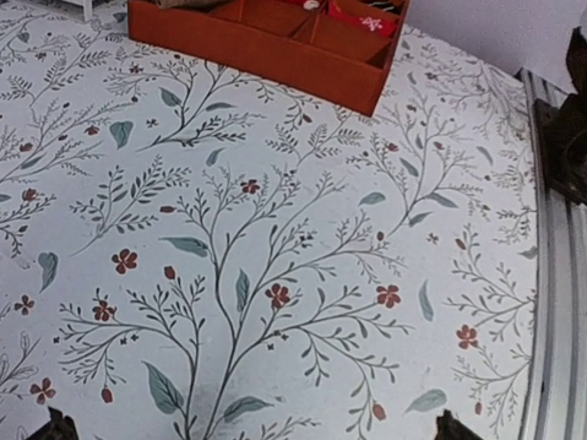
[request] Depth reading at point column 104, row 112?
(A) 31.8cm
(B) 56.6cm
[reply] (A) 31.8cm
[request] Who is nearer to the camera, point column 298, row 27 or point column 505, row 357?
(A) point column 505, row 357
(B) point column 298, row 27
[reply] (A) point column 505, row 357
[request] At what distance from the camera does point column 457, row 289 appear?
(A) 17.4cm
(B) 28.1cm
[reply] (B) 28.1cm
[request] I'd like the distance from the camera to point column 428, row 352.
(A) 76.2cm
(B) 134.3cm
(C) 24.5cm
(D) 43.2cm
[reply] (C) 24.5cm
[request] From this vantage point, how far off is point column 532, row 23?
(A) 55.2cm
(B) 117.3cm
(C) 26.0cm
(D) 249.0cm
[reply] (A) 55.2cm
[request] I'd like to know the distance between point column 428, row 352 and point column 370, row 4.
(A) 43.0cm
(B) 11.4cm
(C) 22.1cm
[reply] (A) 43.0cm
